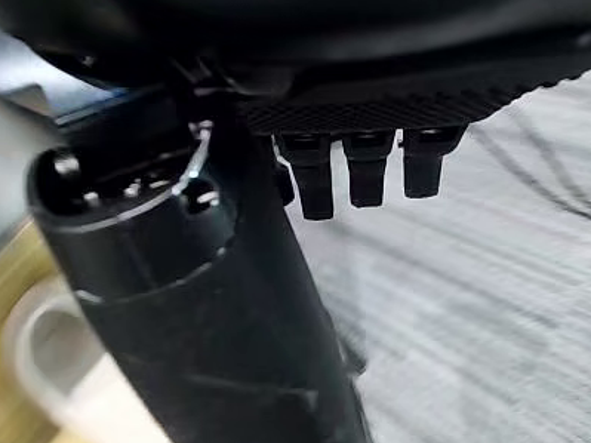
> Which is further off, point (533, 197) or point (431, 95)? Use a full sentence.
Looking at point (533, 197) and point (431, 95), the one further back is point (533, 197).
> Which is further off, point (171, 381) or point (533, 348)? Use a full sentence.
Looking at point (171, 381) and point (533, 348), the one further back is point (533, 348).
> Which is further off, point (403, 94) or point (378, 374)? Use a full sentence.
Looking at point (403, 94) and point (378, 374), the one further back is point (378, 374).
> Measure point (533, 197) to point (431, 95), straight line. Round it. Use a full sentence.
Point (533, 197) and point (431, 95) are 0.70 metres apart.
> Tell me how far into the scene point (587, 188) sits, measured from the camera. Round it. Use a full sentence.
The image puts point (587, 188) at a depth of 0.65 metres.
